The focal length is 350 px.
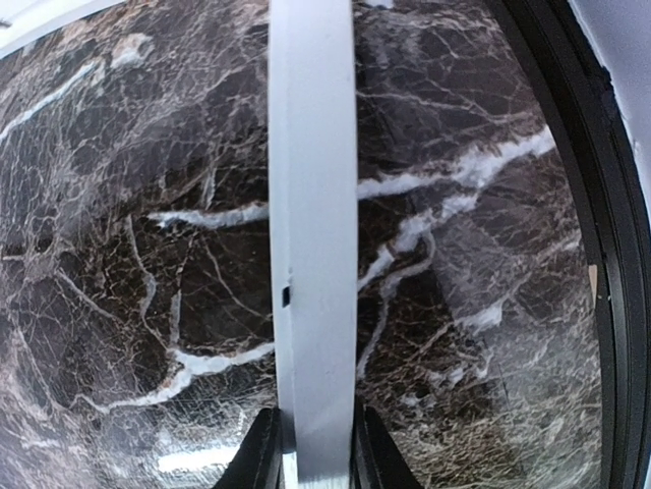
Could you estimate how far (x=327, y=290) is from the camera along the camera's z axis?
0.077 meters

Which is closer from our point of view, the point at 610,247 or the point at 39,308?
the point at 610,247

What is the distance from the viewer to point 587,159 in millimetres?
85

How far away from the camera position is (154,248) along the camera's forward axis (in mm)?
97

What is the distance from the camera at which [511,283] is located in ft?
0.280

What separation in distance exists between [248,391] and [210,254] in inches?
1.71

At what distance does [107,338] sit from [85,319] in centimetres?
1.1

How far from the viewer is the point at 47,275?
10.5cm

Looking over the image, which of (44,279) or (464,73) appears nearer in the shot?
(464,73)

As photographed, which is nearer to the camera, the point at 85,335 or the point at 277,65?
the point at 277,65

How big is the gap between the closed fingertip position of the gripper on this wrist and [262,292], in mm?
42

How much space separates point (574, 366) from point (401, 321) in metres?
0.062

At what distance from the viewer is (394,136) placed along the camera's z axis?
8.4 cm

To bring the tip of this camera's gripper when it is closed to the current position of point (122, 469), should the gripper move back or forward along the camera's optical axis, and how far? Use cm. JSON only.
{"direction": "forward", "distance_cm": 2.1}

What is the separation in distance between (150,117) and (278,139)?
0.041 meters

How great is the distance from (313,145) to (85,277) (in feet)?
0.296

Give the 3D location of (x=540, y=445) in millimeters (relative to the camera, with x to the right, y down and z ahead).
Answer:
(78, 70, 90)

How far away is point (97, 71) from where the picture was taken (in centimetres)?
9.2

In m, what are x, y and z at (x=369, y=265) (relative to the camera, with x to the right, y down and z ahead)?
(0.014, 0.005, 0.089)

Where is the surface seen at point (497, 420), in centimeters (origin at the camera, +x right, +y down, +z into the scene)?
(5.8, 5.5, 9.1)

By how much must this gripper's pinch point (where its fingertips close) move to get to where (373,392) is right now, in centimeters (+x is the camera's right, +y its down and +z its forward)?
(1.6, -0.9, 0.1)

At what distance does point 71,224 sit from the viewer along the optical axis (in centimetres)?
10.0

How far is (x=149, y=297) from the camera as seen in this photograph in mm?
99

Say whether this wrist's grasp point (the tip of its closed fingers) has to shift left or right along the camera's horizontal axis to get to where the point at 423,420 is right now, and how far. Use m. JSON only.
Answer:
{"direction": "right", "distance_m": 0.032}

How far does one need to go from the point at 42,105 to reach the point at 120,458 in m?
0.146
